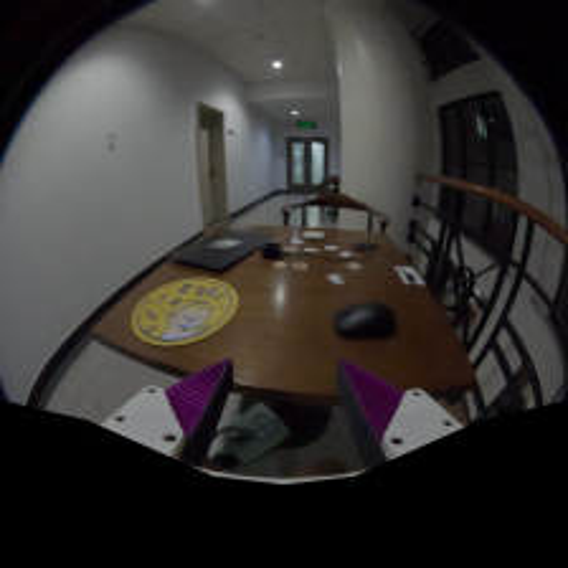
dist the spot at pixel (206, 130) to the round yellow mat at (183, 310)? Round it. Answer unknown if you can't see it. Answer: roughly 153 inches
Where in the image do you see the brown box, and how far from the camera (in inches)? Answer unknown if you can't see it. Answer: unknown
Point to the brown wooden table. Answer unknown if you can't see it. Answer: (280, 305)
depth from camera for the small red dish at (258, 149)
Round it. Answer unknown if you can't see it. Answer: unknown
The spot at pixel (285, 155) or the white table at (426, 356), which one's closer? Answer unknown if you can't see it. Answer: unknown
